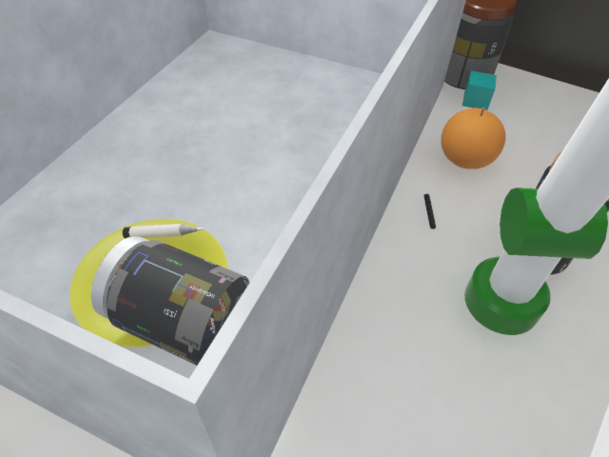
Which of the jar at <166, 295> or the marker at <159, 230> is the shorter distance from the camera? the jar
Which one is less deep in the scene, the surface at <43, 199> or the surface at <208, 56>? the surface at <43, 199>
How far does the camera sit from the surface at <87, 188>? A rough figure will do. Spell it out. fifty-six centimetres
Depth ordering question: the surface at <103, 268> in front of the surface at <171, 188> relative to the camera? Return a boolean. true
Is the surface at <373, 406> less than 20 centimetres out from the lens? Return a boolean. false
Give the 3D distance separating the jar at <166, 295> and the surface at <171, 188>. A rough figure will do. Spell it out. twenty-three centimetres
